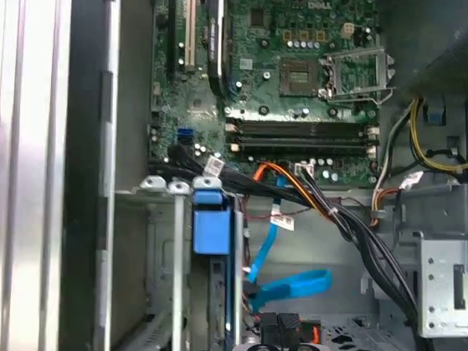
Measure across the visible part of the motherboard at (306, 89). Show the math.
Real span: about 24.8 cm
Endpoints: (153, 82), (391, 93)
Span in pixels = sqrt((391 - 153)^2 + (93 - 82)^2) = 238 px
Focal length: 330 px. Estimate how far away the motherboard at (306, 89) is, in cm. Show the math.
Distance from the camera = focal length * real span / span in pixels = 330 * 24.8 / 238 = 34.4 cm
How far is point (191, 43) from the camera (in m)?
0.342
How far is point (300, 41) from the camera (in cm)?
36.1
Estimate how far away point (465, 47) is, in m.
0.244
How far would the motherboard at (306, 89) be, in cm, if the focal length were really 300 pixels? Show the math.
Distance from the camera = focal length * real span / span in pixels = 300 * 24.8 / 238 = 31.3 cm
